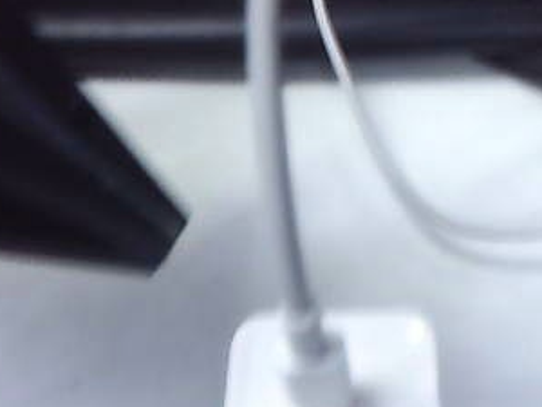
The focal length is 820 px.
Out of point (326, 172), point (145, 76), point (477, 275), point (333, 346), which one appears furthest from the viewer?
point (145, 76)

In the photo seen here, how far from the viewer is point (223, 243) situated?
0.26 metres

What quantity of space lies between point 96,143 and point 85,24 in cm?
18.7

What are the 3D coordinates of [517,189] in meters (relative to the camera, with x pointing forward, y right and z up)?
(0.261, 0.080, 0.005)

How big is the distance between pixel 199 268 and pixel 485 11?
0.425ft

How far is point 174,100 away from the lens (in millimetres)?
304

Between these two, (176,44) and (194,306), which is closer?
(194,306)

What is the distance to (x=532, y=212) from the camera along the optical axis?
25.5 centimetres

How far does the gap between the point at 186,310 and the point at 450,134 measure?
0.350 feet

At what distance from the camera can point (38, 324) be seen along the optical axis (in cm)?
25.4

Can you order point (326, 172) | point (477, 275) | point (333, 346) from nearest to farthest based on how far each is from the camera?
point (333, 346) < point (477, 275) < point (326, 172)

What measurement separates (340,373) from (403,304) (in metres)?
0.12

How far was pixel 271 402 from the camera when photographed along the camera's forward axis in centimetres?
12.6

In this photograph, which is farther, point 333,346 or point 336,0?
point 336,0

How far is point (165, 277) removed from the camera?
0.26 metres

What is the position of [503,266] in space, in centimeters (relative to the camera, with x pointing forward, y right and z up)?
(24.4, 7.1, -1.9)

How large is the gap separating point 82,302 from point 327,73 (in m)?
0.12

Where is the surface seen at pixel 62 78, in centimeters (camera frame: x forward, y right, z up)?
(12.8, -3.1, 1.9)

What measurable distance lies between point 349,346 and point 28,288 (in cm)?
15.8

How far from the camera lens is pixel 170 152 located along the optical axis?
28.9 cm

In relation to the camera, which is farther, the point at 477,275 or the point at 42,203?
the point at 477,275

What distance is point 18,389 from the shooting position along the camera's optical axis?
0.24 m

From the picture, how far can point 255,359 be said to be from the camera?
0.429 ft
